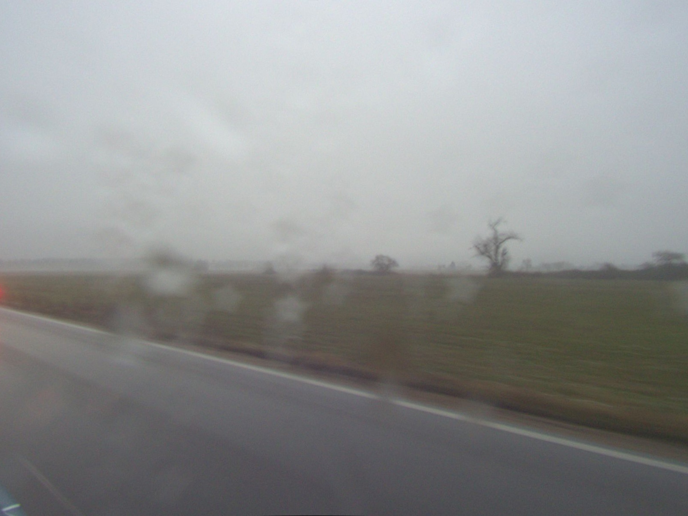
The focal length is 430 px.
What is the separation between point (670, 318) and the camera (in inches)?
949

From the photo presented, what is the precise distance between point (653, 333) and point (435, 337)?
8834mm

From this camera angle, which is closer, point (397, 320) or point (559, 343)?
point (559, 343)

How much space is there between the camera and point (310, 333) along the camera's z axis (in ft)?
56.8

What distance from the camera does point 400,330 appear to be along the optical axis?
18356 millimetres

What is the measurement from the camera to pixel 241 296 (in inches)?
1621

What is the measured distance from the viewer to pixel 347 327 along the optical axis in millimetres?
19257

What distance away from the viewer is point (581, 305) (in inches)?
1244

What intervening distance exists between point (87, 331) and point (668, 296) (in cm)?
4727

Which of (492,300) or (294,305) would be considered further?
(492,300)

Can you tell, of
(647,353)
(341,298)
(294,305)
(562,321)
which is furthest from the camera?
(341,298)

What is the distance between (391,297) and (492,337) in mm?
23069

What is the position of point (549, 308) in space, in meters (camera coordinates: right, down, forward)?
(13.63, 3.25, 29.58)

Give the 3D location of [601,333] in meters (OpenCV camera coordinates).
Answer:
(10.40, 2.97, 18.12)

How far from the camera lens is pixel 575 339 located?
1633 centimetres

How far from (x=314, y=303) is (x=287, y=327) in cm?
1355

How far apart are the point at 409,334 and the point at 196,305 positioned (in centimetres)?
1790

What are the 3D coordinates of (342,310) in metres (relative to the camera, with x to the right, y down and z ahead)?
(-0.14, 3.23, 27.13)

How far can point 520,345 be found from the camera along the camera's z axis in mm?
15312

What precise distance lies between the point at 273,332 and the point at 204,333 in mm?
2834

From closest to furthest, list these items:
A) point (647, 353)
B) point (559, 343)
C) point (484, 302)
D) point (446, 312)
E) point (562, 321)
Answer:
1. point (647, 353)
2. point (559, 343)
3. point (562, 321)
4. point (446, 312)
5. point (484, 302)

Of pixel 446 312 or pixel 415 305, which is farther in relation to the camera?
pixel 415 305

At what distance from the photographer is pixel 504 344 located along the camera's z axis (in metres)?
15.6
